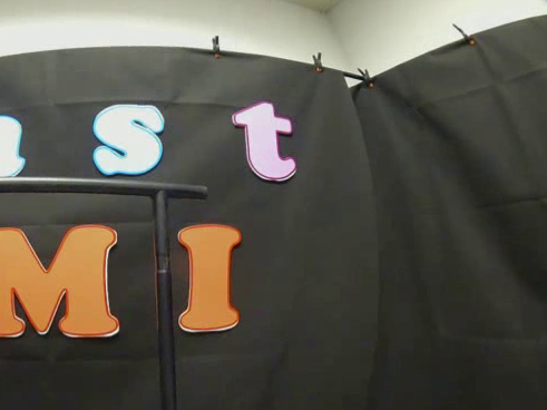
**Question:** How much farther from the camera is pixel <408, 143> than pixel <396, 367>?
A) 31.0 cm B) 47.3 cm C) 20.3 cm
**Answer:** C) 20.3 cm

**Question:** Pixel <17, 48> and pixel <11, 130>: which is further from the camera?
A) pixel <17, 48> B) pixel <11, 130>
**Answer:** A) pixel <17, 48>

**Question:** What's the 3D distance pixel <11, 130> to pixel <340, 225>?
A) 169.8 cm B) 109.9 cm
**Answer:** B) 109.9 cm

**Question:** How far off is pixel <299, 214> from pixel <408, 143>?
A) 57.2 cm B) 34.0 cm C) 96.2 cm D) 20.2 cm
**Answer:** A) 57.2 cm

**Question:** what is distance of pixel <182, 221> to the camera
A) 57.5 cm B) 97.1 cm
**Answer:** B) 97.1 cm

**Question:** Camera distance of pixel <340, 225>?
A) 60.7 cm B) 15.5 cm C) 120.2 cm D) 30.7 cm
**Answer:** C) 120.2 cm

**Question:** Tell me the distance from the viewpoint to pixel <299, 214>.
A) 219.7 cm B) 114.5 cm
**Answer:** B) 114.5 cm

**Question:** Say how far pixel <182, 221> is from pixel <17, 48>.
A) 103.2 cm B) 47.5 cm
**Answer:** A) 103.2 cm

